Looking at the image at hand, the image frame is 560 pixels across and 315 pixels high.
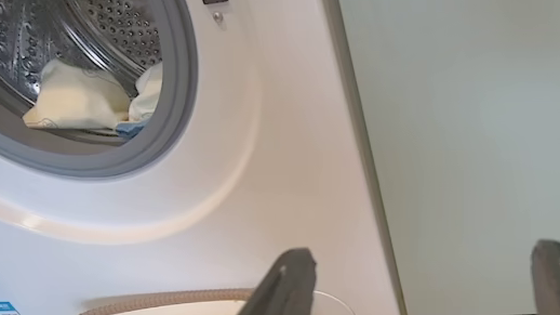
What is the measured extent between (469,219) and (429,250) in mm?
62

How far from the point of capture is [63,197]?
0.69 metres

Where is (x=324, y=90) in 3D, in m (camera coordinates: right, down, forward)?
(0.041, -0.060, 0.491)

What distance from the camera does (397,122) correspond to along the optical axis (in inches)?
19.14

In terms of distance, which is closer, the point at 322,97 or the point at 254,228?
the point at 322,97

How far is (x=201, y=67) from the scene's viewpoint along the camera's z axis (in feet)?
1.78

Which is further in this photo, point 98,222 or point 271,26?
point 98,222

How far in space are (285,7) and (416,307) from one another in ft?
1.20

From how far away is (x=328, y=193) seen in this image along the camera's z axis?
1.810 feet

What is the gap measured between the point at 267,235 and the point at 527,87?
32.2 centimetres

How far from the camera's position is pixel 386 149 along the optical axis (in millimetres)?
504

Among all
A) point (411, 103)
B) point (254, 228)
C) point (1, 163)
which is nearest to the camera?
point (411, 103)

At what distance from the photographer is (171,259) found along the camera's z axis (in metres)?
0.67

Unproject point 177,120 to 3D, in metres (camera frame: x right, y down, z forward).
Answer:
(-0.098, -0.035, 0.582)

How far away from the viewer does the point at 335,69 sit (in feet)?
1.57

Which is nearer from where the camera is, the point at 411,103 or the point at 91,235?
the point at 411,103

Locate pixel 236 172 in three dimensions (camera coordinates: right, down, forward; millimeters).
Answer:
(-42, 17, 574)

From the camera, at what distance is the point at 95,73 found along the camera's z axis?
72.0 cm

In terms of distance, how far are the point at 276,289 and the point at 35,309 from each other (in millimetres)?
800

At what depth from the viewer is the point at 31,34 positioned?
76.3 centimetres

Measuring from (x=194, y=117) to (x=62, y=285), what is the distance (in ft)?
1.08

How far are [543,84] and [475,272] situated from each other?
23.1cm

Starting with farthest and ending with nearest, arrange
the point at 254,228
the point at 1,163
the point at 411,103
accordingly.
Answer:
the point at 1,163 > the point at 254,228 > the point at 411,103
